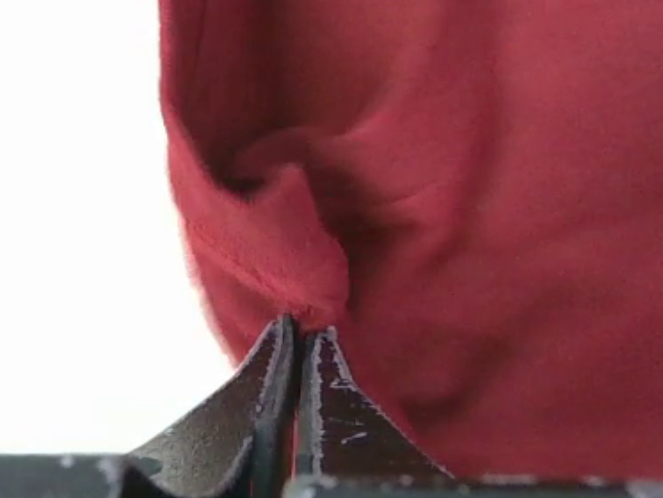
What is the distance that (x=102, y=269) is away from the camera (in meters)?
0.193

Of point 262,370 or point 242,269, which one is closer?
point 262,370

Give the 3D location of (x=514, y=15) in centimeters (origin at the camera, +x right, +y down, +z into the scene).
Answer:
(4.0, -5.1, 15.2)

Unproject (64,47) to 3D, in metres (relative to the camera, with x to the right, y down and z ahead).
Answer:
(-0.067, -0.051, 0.176)

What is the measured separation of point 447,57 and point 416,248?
4.4 centimetres

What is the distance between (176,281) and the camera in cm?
18.8

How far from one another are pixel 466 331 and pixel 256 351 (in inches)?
2.61

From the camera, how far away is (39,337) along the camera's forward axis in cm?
20.5

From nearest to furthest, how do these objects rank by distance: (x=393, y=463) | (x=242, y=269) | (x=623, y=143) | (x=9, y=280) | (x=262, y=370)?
(x=393, y=463)
(x=262, y=370)
(x=623, y=143)
(x=242, y=269)
(x=9, y=280)

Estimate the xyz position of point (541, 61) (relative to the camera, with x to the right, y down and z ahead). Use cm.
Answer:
(4.6, -4.1, 15.3)

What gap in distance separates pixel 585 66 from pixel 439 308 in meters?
0.065

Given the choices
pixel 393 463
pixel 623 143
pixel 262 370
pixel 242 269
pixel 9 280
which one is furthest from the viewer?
pixel 9 280

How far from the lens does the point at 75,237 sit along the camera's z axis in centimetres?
19.2

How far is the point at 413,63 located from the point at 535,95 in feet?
0.092

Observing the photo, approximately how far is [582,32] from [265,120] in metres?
0.075

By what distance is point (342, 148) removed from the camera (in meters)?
0.161

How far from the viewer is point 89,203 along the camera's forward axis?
7.39 inches

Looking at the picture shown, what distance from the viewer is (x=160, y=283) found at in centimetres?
18.9

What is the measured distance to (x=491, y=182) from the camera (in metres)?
0.161

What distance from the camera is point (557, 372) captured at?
172 millimetres

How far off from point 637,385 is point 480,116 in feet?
0.253

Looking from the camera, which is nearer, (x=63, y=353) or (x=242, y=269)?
(x=242, y=269)
